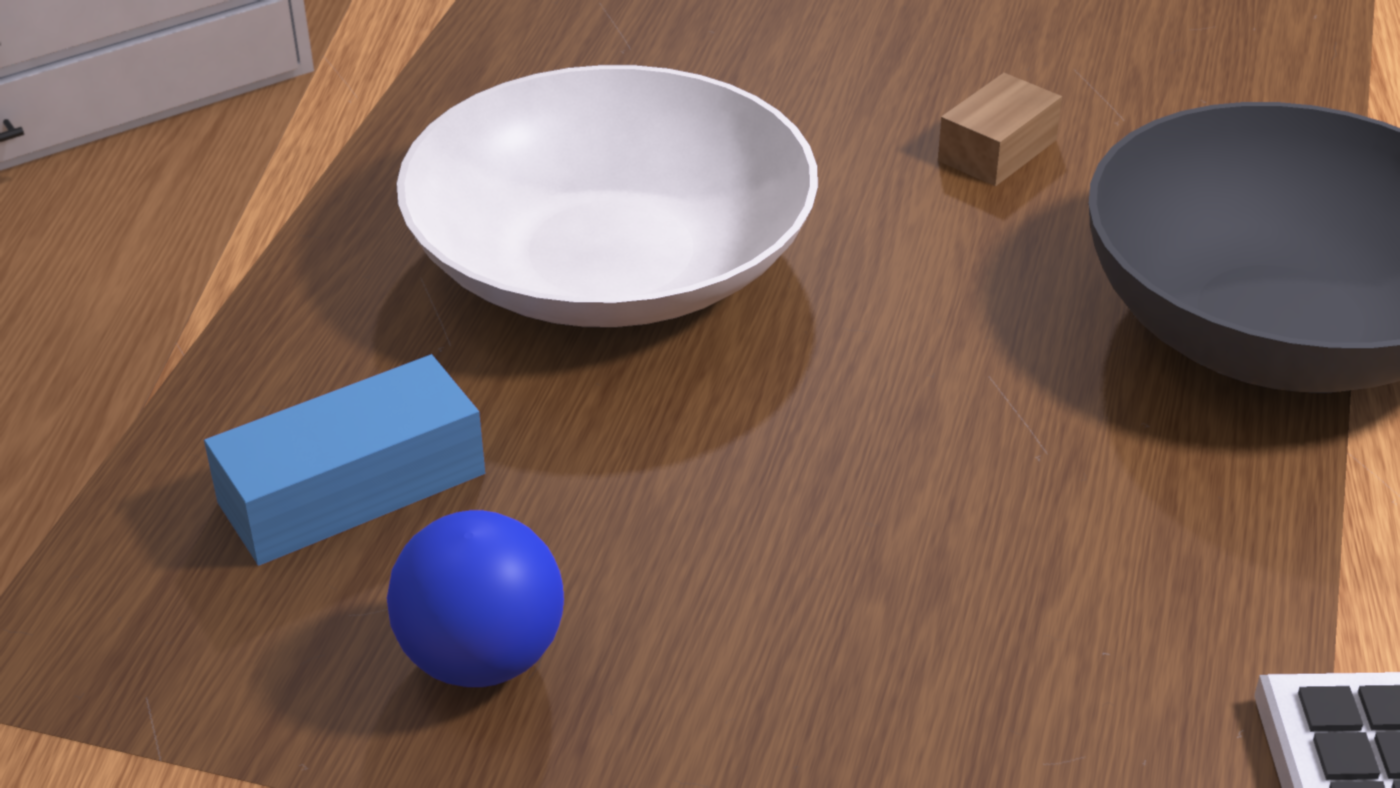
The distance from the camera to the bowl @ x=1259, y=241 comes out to 83.3 centimetres.
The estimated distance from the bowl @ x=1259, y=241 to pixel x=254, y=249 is 42.0 centimetres.
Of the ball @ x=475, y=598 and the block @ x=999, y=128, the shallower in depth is the ball.
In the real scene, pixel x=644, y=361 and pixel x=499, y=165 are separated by 13.2 centimetres, point to point.
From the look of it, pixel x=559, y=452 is 74.5 centimetres from the camera.
